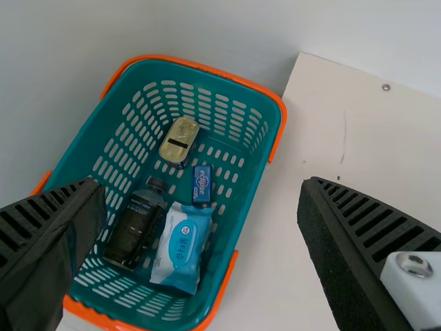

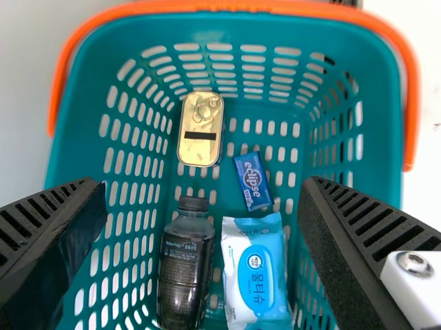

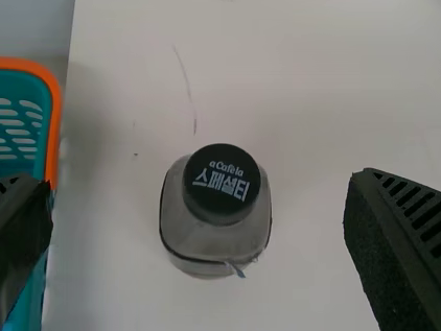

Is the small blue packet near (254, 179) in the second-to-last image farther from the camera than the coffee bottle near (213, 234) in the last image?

Yep.

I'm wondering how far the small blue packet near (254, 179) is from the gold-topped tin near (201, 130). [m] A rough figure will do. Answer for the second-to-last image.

~0.10 meters.

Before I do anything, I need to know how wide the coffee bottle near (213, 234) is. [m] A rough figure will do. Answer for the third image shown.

~0.06 meters.

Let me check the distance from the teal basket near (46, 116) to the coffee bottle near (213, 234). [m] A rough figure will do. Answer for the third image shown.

~0.19 meters.

